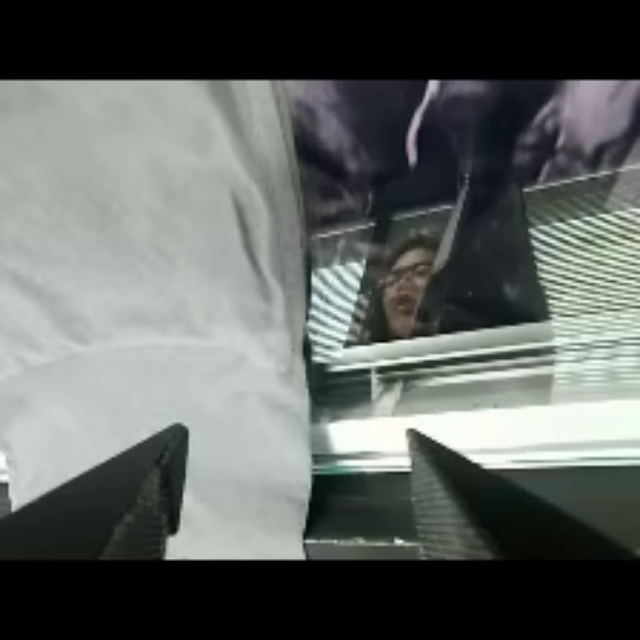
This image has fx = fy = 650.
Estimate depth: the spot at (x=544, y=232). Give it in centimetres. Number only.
20.7

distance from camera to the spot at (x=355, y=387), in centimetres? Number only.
29.0

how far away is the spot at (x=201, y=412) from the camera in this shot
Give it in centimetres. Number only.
32.3

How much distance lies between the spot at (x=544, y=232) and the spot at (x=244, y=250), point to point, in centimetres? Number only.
10.3

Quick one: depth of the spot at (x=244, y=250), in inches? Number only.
9.6

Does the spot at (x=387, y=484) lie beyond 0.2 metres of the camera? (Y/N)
Y

